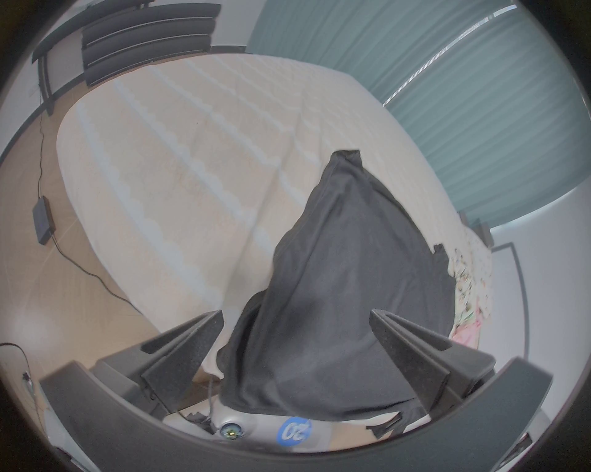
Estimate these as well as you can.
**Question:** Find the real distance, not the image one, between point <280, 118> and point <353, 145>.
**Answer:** 0.18 m

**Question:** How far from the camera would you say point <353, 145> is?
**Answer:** 0.32 m

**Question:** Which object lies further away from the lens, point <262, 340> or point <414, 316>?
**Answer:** point <414, 316>

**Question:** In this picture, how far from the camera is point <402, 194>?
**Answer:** 0.37 m

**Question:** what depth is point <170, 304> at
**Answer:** 0.11 m

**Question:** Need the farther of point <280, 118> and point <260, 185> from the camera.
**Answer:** point <280, 118>

